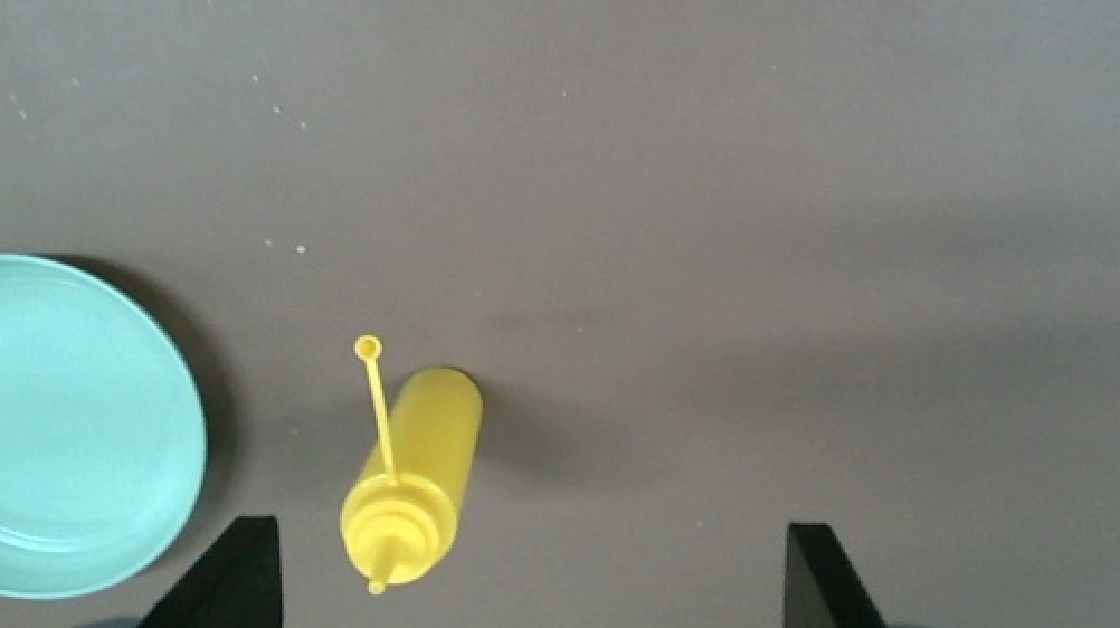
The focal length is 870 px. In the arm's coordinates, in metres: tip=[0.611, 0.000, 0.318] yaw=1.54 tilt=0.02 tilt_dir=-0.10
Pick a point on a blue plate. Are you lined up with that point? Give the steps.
Blue plate: at (39, 410)
Going straight down, the gripper lands at: (573, 256)
Gap right in the picture ~ -0.305 m
Gap up in the picture ~ -0.085 m
Picture right, in the arm's axes = (cos(yaw), sin(yaw)) = (cos(1.54), sin(1.54)) = (0.031, 1.000)
Picture up, in the arm's axes = (-sin(yaw), cos(yaw)) = (-1.000, 0.031)
Move = gap right * picture right + gap up * picture up = -0.305 * (0.031, 1.000) + (-0.085) * (-1.000, 0.031) = (0.076, -0.308) m
New position = tip + move = (0.611, 0.000) + (0.076, -0.308) = (0.687, -0.308) m
Length of the move = sqrt(0.076**2 + (-0.308)**2) = 0.317 m
Lined up (within 0.02 m)? 0.317 >= 0.02, so no
